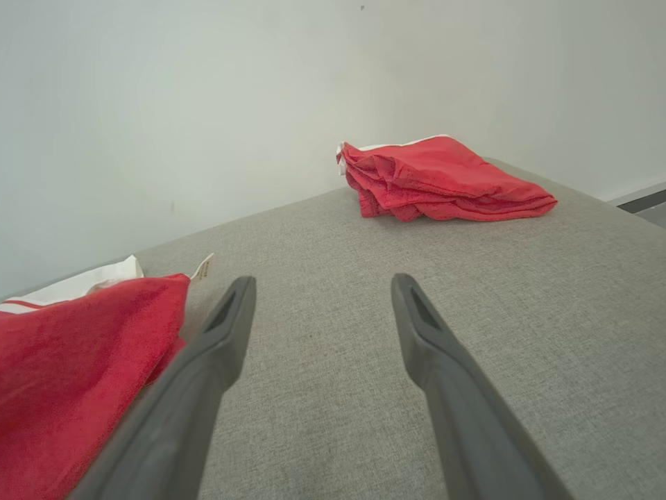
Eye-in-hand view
Q: Estimate the camera's range to the spot at pixel [484, 316]. Measure in millimeters. Reply in plain English.
A: Roughly 208 mm.
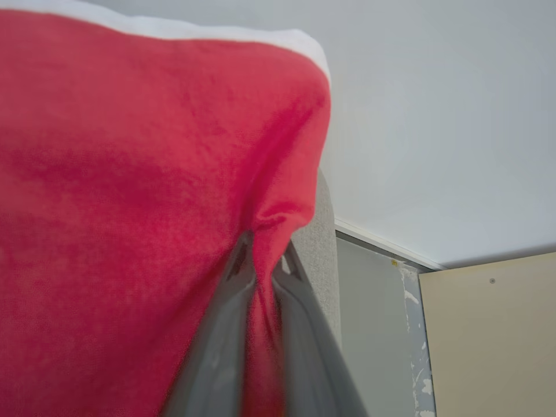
Q: Estimate the camera's range to the spot at pixel [417, 141]. Measure in millimeters. Reply in plain English.
A: Roughly 387 mm.
